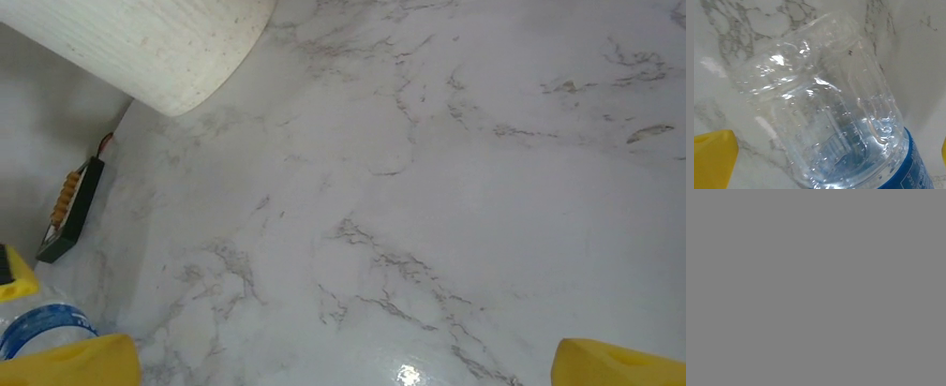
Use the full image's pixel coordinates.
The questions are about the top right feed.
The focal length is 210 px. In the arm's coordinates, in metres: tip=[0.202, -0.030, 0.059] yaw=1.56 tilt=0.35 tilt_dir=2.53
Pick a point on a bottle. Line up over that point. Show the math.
Bottle: at (828, 120)
Spot straight below the gripper: (825, 104)
Gap right in the picture ≈ 0.002 m
Gap up in the picture ≈ -0.012 m
Picture right, in the arm's axes = (cos(yaw), sin(yaw)) = (cos(1.56), sin(1.56)) = (0.011, 1.000)
Picture up, in the arm's axes = (-sin(yaw), cos(yaw)) = (-1.000, 0.011)
Move = gap right * picture right + gap up * picture up = 0.002 * (0.011, 1.000) + (-0.012) * (-1.000, 0.011) = (0.012, 0.002) m
Target = tip + move = (0.202, -0.030) + (0.012, 0.002) = (0.214, -0.028) m
Distance to move = sqrt(0.012^2 + 0.002^2) = 0.012 m
Lined up before the move (within 0.02 m)? 0.012 < 0.02, so yes
